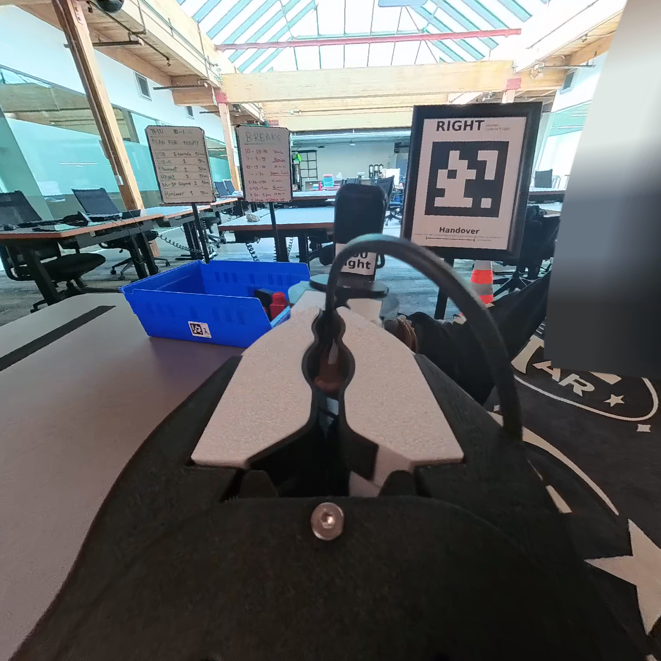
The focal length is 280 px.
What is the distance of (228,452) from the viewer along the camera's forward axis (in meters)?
0.065

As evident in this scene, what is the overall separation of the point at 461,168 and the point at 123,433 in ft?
2.427

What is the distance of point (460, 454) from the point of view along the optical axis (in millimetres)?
64

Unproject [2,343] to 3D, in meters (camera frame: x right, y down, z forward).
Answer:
(-0.647, 0.025, 0.547)

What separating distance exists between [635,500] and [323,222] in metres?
1.768

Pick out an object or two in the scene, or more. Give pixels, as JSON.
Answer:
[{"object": "black cable", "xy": [447, 272]}]

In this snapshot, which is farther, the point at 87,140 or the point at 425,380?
the point at 87,140

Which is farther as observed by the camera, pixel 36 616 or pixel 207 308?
pixel 207 308

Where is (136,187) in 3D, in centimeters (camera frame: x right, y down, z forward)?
(-281.2, -207.7, 402.6)

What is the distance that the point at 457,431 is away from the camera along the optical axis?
0.227 feet

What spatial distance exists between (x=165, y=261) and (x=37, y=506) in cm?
436.0

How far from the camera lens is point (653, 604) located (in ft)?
0.452

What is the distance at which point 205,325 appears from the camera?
1.588 ft

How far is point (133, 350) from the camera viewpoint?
0.500 meters

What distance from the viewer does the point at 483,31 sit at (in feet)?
15.882

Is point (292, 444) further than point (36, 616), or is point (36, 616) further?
point (36, 616)

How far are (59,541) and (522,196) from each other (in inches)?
32.94

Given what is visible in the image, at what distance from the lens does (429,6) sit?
15.723 feet
